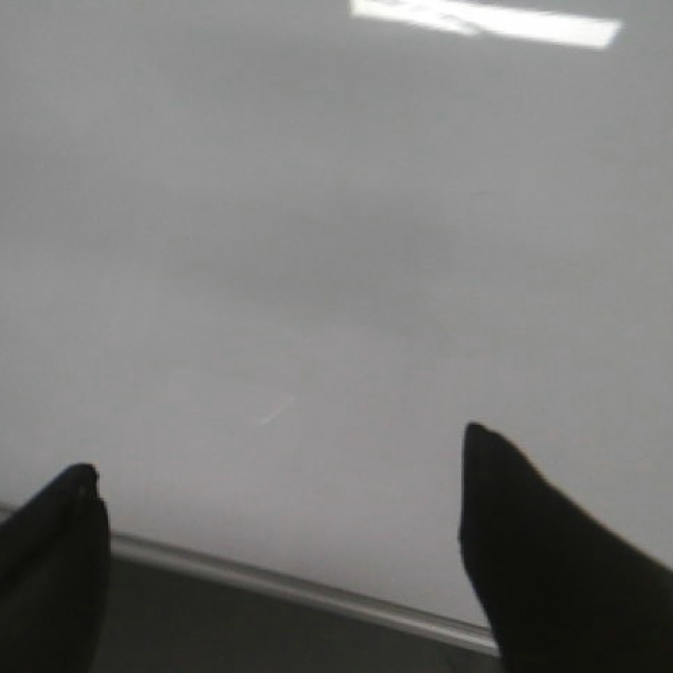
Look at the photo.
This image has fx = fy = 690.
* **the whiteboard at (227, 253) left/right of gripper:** Left.
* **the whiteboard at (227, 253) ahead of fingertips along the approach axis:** 9.2 inches.
